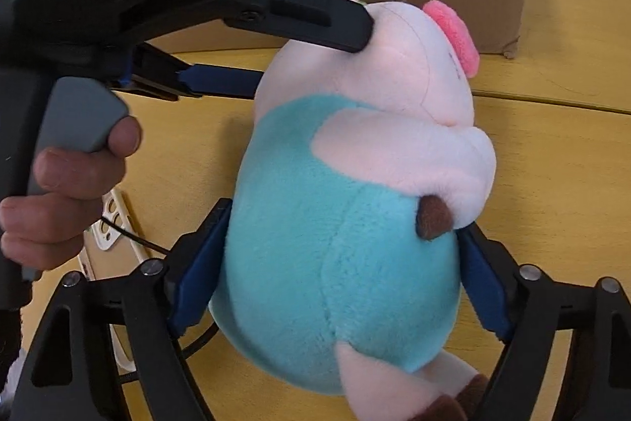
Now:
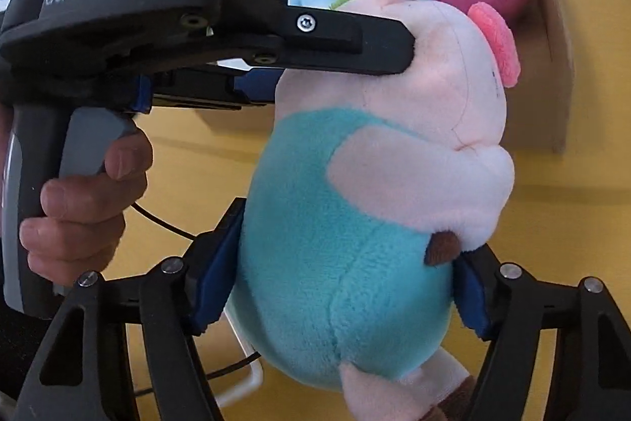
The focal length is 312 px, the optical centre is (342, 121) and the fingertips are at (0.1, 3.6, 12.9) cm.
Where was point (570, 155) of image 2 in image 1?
[523, 63]
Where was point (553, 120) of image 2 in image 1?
[505, 17]
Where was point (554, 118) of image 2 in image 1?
[506, 15]
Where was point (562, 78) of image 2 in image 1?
out of view
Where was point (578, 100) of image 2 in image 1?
[529, 9]
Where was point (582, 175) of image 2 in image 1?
[537, 86]
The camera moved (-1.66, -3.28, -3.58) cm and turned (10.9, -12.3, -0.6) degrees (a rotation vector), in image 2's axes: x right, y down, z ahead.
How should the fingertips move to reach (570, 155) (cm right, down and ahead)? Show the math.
Match in image 1: (523, 63)
Lens distortion: too large to triangulate
Estimated depth ≈ 19.8 cm
Right of the camera ≈ 18.2 cm
Down from the camera ≈ 2.7 cm
From the fingertips = (right, down, depth) - fingertips = (18.2, 2.7, 19.8) - (0.1, 3.6, 12.9) = (18.1, -0.9, 6.9) cm
If I closed now, would that point be between the fingertips? no
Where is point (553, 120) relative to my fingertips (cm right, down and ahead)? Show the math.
Match in image 1: (505, 17)
Lens distortion: too large to triangulate
Estimated depth ≈ 19.1 cm
Right of the camera ≈ 15.5 cm
Down from the camera ≈ -0.1 cm
From the fingertips = (right, down, depth) - fingertips = (15.5, -0.1, 19.1) - (0.1, 3.6, 12.9) = (15.4, -3.7, 6.2) cm
If I closed now, would that point be between the fingertips? no
